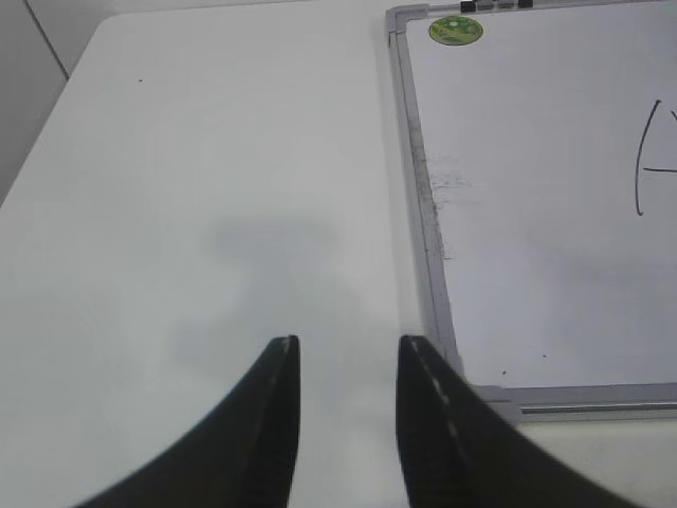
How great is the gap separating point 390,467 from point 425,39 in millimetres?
402

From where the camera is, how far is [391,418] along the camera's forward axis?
0.303 meters

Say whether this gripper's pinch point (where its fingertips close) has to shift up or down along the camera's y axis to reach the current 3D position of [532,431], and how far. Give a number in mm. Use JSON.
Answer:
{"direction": "down", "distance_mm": 77}

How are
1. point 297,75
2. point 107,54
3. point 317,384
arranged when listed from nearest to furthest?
1. point 317,384
2. point 297,75
3. point 107,54

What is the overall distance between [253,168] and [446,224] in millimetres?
170

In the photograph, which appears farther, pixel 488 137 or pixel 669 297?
pixel 488 137

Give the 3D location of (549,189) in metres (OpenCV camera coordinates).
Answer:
(0.158, -0.035, 0.392)

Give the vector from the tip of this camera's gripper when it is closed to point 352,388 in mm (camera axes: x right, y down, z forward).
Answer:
(6, 61, 195)

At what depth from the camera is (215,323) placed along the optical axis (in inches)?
13.84

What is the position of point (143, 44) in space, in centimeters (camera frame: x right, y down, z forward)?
(-21.2, -20.8, 57.0)

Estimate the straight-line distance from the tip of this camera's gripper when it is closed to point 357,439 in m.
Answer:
0.196

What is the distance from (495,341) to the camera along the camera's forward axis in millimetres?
322

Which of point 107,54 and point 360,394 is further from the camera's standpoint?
point 107,54

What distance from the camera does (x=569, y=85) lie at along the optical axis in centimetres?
46.2

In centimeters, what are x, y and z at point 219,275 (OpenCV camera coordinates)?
(-8.6, 2.8, 37.6)

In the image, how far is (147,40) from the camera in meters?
0.575

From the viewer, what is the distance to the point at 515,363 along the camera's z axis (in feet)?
1.026

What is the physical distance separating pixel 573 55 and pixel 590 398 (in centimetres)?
32.9

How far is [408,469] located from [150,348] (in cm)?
27.7

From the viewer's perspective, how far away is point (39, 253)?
1.311 ft

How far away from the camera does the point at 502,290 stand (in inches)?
13.51

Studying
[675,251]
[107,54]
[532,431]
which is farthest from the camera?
[107,54]

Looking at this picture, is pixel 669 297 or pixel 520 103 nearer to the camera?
pixel 669 297

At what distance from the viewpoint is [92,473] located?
29.7 cm

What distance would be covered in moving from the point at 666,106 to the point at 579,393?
10.83 inches

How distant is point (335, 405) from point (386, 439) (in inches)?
1.38

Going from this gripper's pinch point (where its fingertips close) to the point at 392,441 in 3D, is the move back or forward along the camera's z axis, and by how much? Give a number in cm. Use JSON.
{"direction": "forward", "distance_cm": 17.5}
